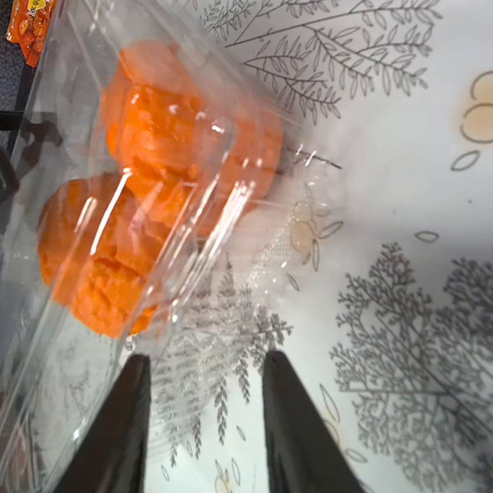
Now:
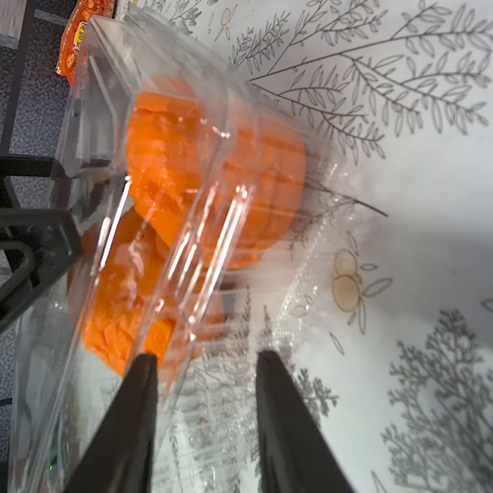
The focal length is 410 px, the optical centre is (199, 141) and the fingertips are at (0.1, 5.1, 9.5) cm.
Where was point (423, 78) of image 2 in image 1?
[376, 47]
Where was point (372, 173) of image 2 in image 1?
[329, 132]
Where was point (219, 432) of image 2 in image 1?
[184, 389]
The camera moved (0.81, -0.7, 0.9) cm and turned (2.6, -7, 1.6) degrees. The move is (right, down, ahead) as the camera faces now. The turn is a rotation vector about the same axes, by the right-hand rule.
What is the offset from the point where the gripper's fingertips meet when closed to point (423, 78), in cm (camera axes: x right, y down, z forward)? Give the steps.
Same point in image 1: (376, 47)
Lens distortion: small, but non-square pixels can throw off triangulation
Depth by eye ≈ 10.8 cm
Right of the camera = (x − centre x) × depth / focal length = (423 − 199) × 10.8 / 410 = 5.9 cm
Down from the camera = (y − centre y) × depth / focal length = (78 − 141) × 10.8 / 410 = -1.7 cm
Offset = (right, down, depth) − fingertips = (5.9, -1.7, 10.8) − (0.1, 5.1, 9.5) = (5.8, -6.8, 1.3) cm
If I closed now, would that point be between the fingertips? no
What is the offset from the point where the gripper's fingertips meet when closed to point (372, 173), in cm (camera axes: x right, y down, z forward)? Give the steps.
Same point in image 1: (329, 132)
Lens distortion: small, but non-square pixels can throw off triangulation
Depth by eye ≈ 11.8 cm
Right of the camera = (x − centre x) × depth / focal length = (372 − 199) × 11.8 / 410 = 5.0 cm
Down from the camera = (y − centre y) × depth / focal length = (173 − 141) × 11.8 / 410 = 0.9 cm
Offset = (right, down, depth) − fingertips = (5.0, 0.9, 11.8) − (0.1, 5.1, 9.5) = (4.9, -4.2, 2.3) cm
If I closed now, would that point be between the fingertips? no
